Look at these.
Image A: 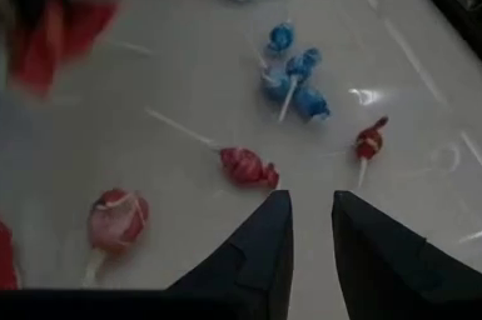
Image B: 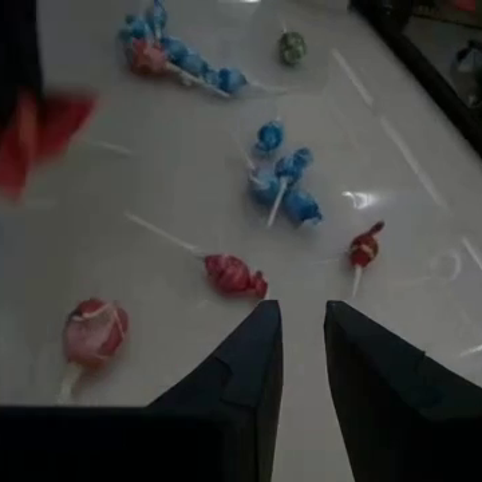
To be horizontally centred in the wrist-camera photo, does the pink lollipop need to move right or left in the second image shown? right
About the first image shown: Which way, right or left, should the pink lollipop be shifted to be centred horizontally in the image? right
